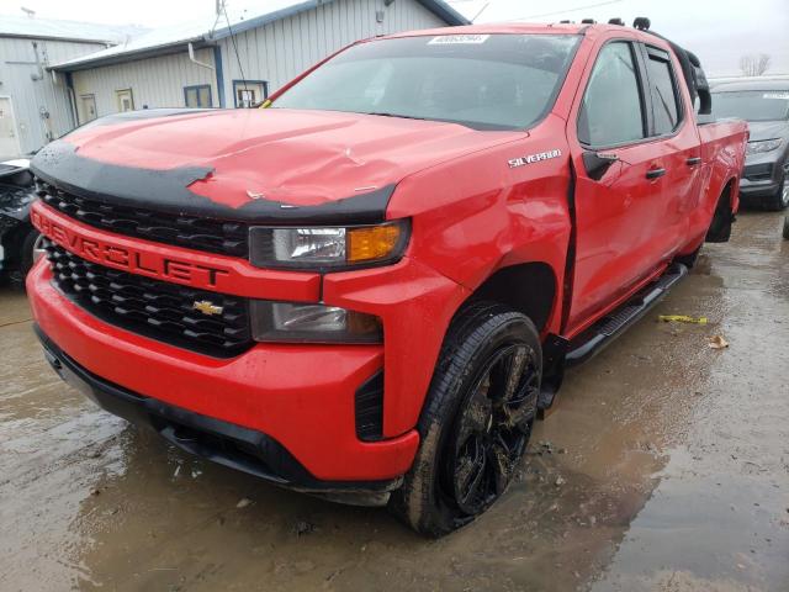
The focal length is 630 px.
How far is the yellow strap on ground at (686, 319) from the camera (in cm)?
474.6
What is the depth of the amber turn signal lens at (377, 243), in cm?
172.0
